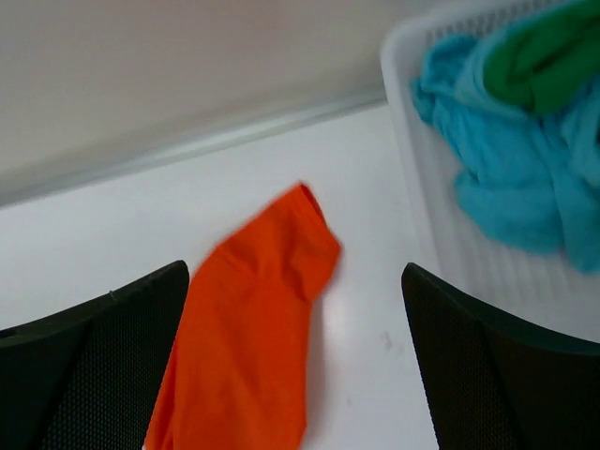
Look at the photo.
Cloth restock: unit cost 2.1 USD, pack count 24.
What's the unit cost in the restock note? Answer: The unit cost is 2.1 USD.
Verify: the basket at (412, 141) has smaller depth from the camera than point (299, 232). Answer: yes
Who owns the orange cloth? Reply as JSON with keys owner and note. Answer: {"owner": null, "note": "can't tell from the photo"}
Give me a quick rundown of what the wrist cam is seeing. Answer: An orange cloth lies crumpled on a white surface between two dark gripper fingers. To the right is a white basket holding blue and green cloths. A plain greyish wall or panel runs along the back.
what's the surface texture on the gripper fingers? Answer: fine ridges or grid-like texture
